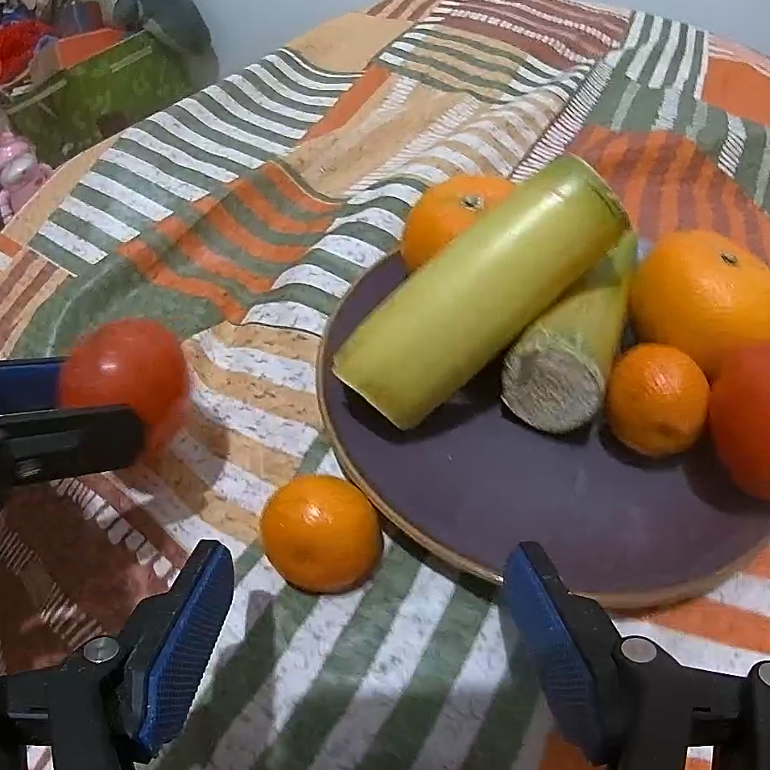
Prompt: Trimming one side off the image so that the plate at (581, 540) stays in, which side goes, the left or right?
Response: Left

Prompt: A point one quarter of the way from the corn cob toward the loose mandarin at (321, 534) lies on which side of the corn cob, left or right?
Response: Left

Prompt: After swapping the positions of the loose mandarin at (321, 534) and the corn cob in an editor, which side of the corn cob is the loose mandarin at (321, 534) on, left or right?
Response: Right

